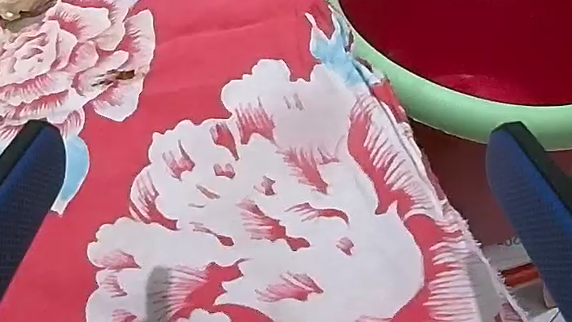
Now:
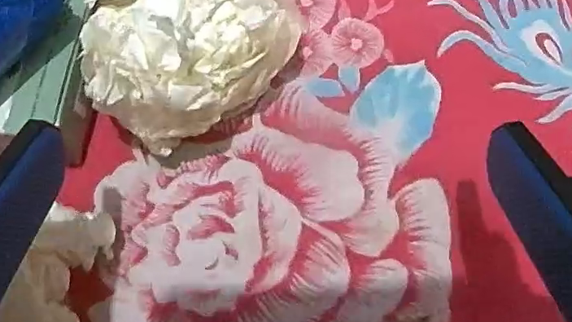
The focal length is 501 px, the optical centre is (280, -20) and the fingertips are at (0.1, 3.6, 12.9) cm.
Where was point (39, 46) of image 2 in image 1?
out of view
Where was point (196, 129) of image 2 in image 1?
out of view
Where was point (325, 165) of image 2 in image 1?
[92, 15]
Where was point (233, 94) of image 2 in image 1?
out of view
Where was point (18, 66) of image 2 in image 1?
out of view
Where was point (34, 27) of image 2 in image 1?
out of view
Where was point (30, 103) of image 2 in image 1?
out of view
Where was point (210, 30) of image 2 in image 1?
out of view
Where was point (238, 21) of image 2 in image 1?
out of view
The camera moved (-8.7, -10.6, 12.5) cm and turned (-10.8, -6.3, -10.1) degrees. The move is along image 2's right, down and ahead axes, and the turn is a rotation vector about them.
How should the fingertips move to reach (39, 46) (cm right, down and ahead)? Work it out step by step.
In image 1: out of view, so can't triangulate
Depth ≈ 15.0 cm
Right of the camera ≈ -7.9 cm
Down from the camera ≈ 2.2 cm
From the fingertips = (right, down, depth) − fingertips = (-7.9, 2.2, 15.0) − (0.1, 3.6, 12.9) = (-8.0, -1.4, 2.1) cm
Between the fingers? no
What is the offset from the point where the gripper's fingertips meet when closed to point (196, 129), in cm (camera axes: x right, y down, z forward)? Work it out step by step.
In image 1: out of view, so can't triangulate
Depth ≈ 13.7 cm
Right of the camera ≈ -2.4 cm
Down from the camera ≈ 4.2 cm
From the fingertips = (right, down, depth) − fingertips = (-2.4, 4.2, 13.7) − (0.1, 3.6, 12.9) = (-2.5, 0.6, 0.8) cm
Between the fingers? maybe
